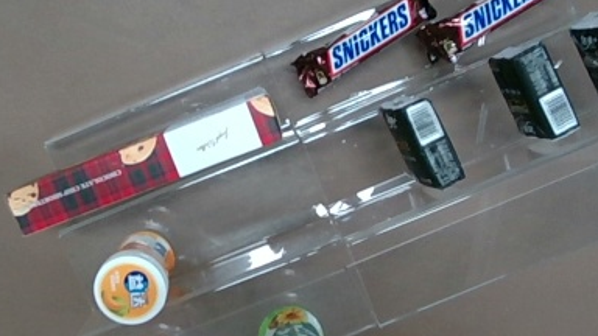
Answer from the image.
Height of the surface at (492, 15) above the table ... 4.6 centimetres
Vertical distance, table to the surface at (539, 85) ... 14.0 centimetres
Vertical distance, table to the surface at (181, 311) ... 13.9 centimetres
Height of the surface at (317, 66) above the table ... 4.5 centimetres
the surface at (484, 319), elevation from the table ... 0.0 centimetres
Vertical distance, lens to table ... 60.1 centimetres
